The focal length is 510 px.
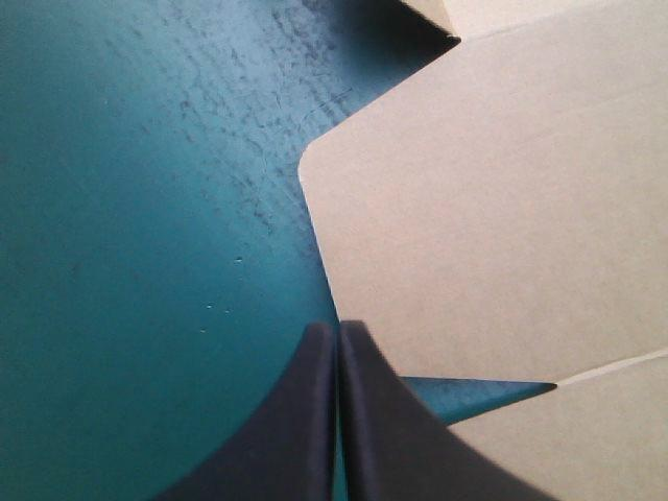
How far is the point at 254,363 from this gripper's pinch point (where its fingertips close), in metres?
0.169

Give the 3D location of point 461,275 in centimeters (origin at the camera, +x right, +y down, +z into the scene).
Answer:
(7.0, 2.7, 27.4)

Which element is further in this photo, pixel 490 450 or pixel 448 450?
pixel 490 450

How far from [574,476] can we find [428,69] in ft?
0.737

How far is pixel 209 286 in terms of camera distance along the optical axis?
0.282 metres

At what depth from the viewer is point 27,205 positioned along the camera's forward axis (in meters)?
0.292

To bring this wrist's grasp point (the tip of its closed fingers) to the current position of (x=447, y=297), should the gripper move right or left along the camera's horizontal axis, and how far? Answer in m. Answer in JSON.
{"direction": "right", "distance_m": 0.061}

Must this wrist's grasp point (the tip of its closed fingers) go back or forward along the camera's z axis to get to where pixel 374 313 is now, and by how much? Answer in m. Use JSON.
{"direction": "forward", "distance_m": 0.155}

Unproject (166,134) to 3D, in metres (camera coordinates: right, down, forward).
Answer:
(-0.091, -0.051, 0.290)

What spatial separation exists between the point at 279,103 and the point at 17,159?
0.151 m

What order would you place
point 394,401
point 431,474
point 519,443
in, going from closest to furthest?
point 431,474
point 394,401
point 519,443

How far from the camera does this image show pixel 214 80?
0.955 ft

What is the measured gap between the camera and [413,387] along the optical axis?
27.2 cm

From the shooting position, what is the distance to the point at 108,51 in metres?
0.296

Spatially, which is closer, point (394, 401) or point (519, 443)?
point (394, 401)

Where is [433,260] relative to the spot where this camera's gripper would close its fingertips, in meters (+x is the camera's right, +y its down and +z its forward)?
(0.054, -0.012, 0.156)

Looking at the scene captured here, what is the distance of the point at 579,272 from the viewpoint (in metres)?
0.271

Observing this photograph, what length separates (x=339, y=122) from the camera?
28.6 cm

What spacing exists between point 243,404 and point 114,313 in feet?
0.283

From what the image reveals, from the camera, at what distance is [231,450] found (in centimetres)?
7.0

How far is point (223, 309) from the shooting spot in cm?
28.1

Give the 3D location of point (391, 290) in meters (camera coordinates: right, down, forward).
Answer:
(0.033, 0.035, 0.276)

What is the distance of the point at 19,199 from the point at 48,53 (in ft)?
0.280

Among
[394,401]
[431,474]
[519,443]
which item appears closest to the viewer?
[431,474]

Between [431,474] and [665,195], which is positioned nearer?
[431,474]

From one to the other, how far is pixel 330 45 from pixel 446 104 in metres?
0.072

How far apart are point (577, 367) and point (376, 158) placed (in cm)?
15.0
